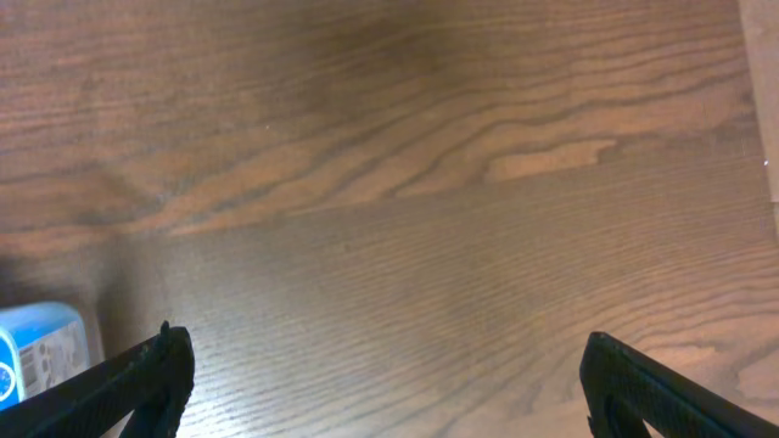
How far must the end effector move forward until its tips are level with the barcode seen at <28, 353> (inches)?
2.9 inches
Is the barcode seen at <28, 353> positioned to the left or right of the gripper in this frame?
left
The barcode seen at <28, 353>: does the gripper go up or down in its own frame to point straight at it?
down
